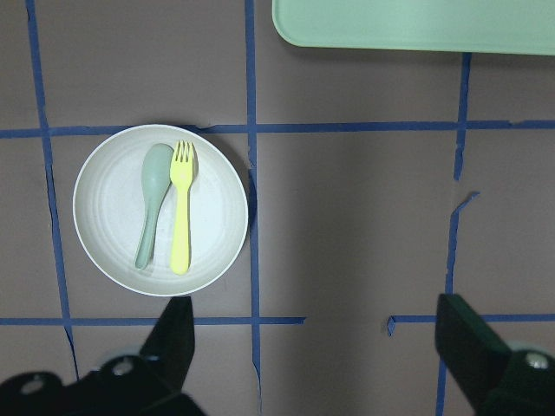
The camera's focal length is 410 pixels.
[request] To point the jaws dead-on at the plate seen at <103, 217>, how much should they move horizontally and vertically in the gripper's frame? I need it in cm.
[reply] The sideways and vertical offset from the gripper's axis to the plate seen at <103, 217> is 23.6 centimeters to the left and 4.3 centimeters down.
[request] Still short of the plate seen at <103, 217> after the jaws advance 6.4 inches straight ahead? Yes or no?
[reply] Yes
